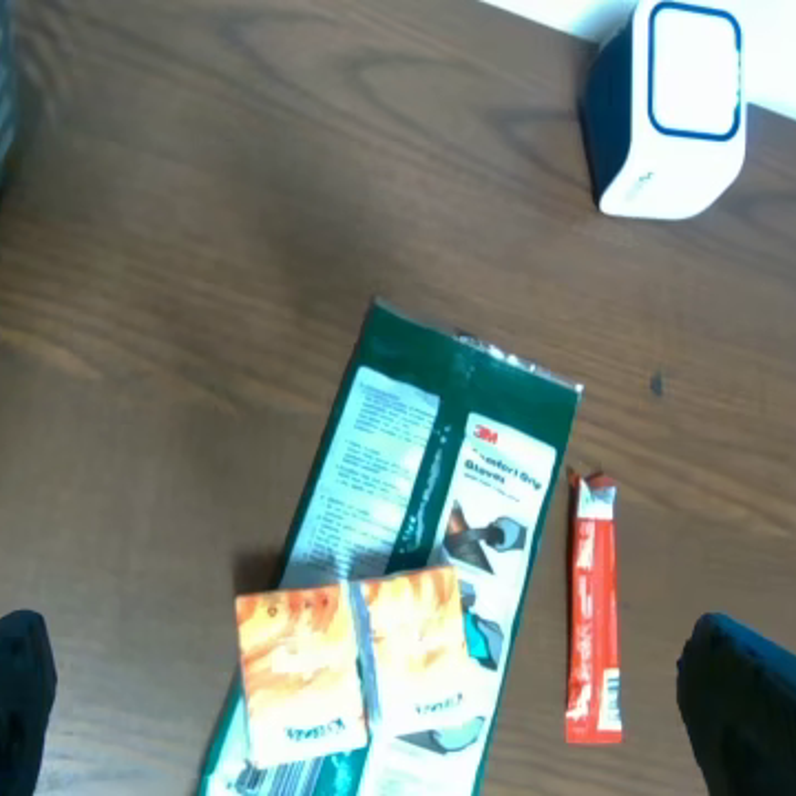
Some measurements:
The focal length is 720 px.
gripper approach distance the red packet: 9 inches
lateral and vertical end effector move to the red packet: right 5 inches; down 9 inches
